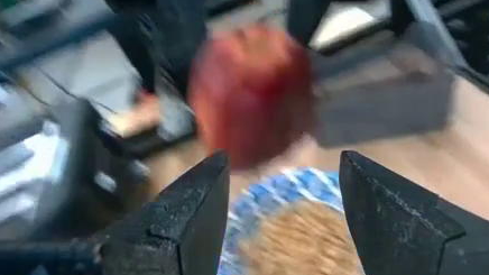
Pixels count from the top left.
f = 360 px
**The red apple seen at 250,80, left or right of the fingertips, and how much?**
The left/right gap between the gripper fingers and the red apple seen at 250,80 measures 1.1 centimeters to the left.

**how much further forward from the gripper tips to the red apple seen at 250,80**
Moving straight along its axis, the tool tip reaches the level of the red apple seen at 250,80 after 4.9 centimeters.

